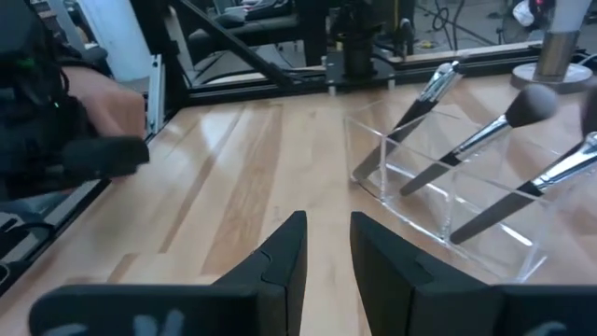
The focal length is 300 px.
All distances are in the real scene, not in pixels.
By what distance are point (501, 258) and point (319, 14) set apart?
908 millimetres

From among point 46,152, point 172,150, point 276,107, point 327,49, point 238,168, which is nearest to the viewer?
point 46,152

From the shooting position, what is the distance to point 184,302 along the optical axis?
0.036m

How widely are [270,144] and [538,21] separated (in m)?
3.215

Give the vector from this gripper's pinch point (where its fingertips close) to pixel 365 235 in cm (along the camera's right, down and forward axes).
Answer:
(0.8, 0.0, -2.4)

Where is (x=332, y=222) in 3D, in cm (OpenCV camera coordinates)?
(3.2, 5.1, 29.1)

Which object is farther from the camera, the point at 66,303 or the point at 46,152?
the point at 46,152

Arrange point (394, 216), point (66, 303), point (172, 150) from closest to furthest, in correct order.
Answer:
1. point (66, 303)
2. point (394, 216)
3. point (172, 150)

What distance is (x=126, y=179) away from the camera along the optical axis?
16.18 inches

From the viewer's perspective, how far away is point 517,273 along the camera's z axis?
0.223 meters

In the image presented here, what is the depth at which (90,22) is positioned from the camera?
11.057ft

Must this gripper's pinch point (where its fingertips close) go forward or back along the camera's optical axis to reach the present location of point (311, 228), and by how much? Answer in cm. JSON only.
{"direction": "forward", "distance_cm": 18.0}

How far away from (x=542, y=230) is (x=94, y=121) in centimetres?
39.4

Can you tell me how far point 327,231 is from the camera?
0.284 m

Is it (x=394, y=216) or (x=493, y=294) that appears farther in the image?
(x=394, y=216)

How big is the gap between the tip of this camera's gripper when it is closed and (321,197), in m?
0.216

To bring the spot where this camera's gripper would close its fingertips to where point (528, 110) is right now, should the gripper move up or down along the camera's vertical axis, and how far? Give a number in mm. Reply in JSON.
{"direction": "up", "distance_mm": 56}

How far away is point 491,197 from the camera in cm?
28.8

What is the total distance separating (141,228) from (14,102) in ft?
0.516

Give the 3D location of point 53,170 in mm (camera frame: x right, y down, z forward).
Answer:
(-188, 1, 229)

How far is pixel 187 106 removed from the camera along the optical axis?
61.1cm

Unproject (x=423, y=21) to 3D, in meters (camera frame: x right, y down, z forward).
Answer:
(1.539, -1.835, 3.722)

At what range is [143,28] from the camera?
529 mm

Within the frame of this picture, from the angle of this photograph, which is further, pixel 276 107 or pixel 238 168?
pixel 276 107

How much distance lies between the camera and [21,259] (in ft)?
0.970

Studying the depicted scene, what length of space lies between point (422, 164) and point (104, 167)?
10.51 inches

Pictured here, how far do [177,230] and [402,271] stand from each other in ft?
0.959
